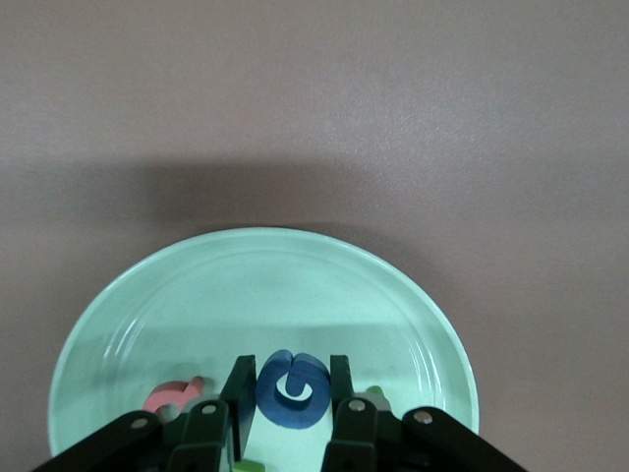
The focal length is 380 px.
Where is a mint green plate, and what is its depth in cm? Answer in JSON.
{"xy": [221, 295], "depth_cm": 18.1}
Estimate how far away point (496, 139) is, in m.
0.18
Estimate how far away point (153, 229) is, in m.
0.18
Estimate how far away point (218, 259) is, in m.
0.17
